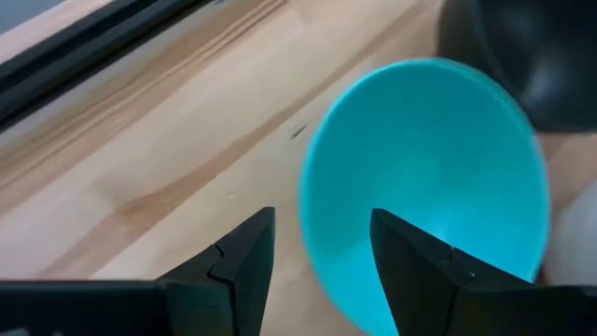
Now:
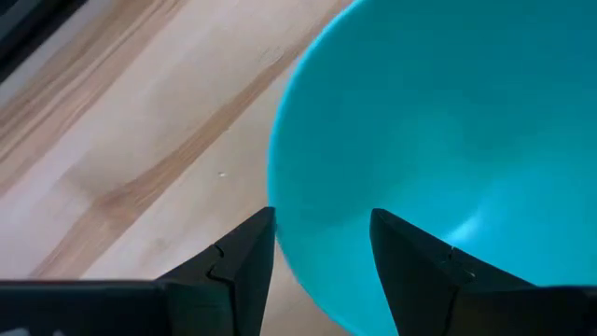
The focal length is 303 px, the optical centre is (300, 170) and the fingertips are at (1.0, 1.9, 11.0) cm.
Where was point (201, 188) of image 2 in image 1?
[212, 205]
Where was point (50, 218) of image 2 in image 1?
[75, 220]
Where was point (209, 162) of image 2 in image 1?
[221, 184]
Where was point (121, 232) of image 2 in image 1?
[136, 238]
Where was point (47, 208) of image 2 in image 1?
[71, 211]
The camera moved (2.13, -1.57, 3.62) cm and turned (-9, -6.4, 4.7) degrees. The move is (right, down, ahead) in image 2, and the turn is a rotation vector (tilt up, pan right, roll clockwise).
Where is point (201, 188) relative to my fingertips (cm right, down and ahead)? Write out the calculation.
Same point in image 1: (212, 205)
Lens distortion: small
With the camera's turn undone = (212, 205) rotated by (9, 6.4, -4.7) degrees = (249, 162)
Disparity in x = 249 - 201 = 48 px
Pixels from centre = 249 - 300 = -51 px
Depth = (focal length * move right - pixels from centre * move ahead) / disparity = (303 * 2.13 - (-51) * 3.62) / 48 = (645.39 - (-184.62)) / 48 = 830.01 / 48 = 17.3 cm
Right of the camera = (x - centre x) * depth / focal length = (201 - 300) * 17.3 / 303 = -5.7 cm
Down from the camera = (y - centre y) * depth / focal length = (188 - 170) * 17.3 / 303 = 1.0 cm
Offset = (right, down, depth) - fingertips = (-5.7, 1.0, 17.3) - (1.0, 1.9, 11.0) = (-6.7, -0.9, 6.3) cm
Between the fingers? no
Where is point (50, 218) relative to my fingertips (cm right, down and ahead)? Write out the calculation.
Same point in image 1: (75, 220)
Lens distortion: small
With the camera's turn undone = (75, 220) rotated by (9, 6.4, -4.7) degrees = (129, 185)
Disparity in x = 129 - 50 = 79 px
Pixels from centre = 129 - 300 = -171 px
Depth = (focal length * move right - pixels from centre * move ahead) / disparity = (303 * 2.13 - (-171) * 3.62) / 79 = (645.39 - (-619.02)) / 79 = 1264.41 / 79 = 16.0 cm
Right of the camera ~ -13.4 cm
Down from the camera ~ 2.6 cm
Offset = (right, down, depth) - fingertips = (-13.4, 2.6, 16.0) - (1.0, 1.9, 11.0) = (-14.4, 0.7, 5.0) cm
Between the fingers? no
